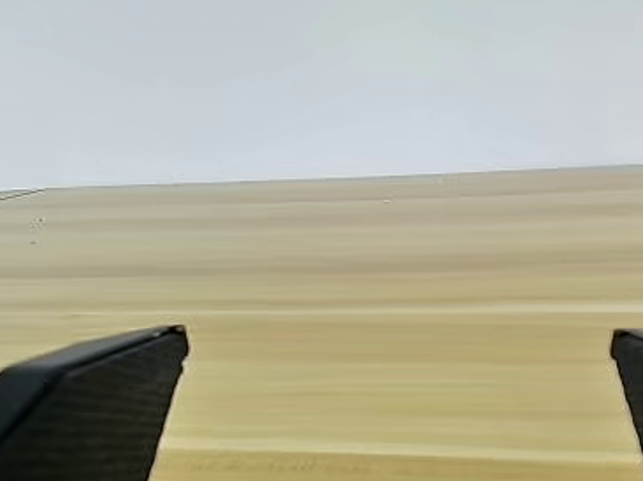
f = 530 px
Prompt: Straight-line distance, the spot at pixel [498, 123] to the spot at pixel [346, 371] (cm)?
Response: 34.7cm

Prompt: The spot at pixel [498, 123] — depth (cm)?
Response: 49.2cm

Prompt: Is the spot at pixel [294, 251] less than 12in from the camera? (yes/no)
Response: no

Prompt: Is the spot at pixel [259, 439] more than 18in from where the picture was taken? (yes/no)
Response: no

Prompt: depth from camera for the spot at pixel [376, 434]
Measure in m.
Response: 0.187m

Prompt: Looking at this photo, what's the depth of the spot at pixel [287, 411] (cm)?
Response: 20.9cm

